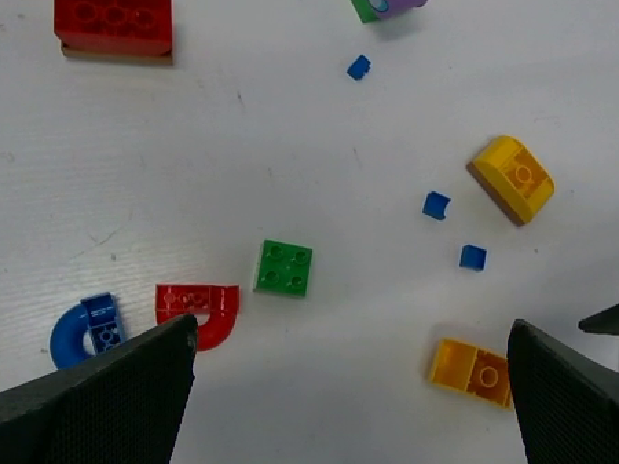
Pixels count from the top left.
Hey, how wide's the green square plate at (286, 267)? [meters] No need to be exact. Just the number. 0.03
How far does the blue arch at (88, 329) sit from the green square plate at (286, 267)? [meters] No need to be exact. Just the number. 0.12
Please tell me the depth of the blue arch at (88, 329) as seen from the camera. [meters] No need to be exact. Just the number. 0.30
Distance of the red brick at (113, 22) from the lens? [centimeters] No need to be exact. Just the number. 32
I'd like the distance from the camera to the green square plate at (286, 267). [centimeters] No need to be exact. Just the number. 34
